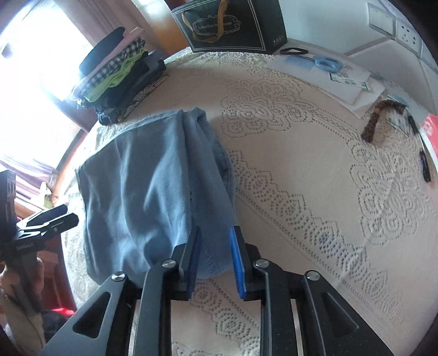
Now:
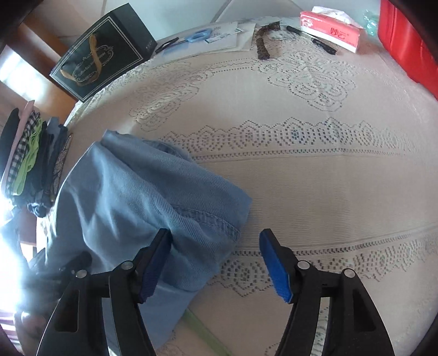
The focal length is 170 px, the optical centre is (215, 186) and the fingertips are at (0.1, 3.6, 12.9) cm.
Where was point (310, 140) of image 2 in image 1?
[329, 254]
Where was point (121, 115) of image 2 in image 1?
[214, 96]
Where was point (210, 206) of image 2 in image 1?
[214, 244]
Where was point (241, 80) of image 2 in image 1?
[330, 150]
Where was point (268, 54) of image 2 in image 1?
[371, 138]
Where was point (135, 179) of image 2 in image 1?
[184, 185]
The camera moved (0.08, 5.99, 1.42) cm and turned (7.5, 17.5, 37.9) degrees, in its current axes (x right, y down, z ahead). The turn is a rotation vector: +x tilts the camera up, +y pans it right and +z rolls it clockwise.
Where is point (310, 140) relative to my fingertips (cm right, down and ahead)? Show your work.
Same point in image 1: (329, 254)
Lens distortion: large, but it has little effect on this depth
Corrected for the turn = (329, 254) rotated by (-7.5, -17.5, -37.9) degrees = (291, 206)
Disparity in y = 206 - 140 = 66 px
Pixels from centre = 206 - 186 = 20 px
Depth = (focal length * move down - pixels from centre * move ahead) / disparity = (170 * 5.99 - 20 * 1.42) / 66 = (1018.3 - 28.4) / 66 = 989.9 / 66 = 15.0 cm
Right of the camera: about 9.8 cm
Down from the camera: about -4.7 cm
Offset = (right, down, depth) - fingertips = (9.8, -4.7, 15.0) - (0.1, 3.6, 12.9) = (9.7, -8.3, 2.1) cm
Would the fingertips close on that exact spot? no
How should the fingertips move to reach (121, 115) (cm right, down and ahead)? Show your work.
Same point in image 1: (214, 96)
Lens distortion: too large to triangulate
Depth by eye: about 24.2 cm
Right of the camera: about -16.4 cm
Down from the camera: about -12.4 cm
Offset = (right, down, depth) - fingertips = (-16.4, -12.4, 24.2) - (0.1, 3.6, 12.9) = (-16.5, -16.0, 11.3) cm
Would the fingertips close on that exact spot? no
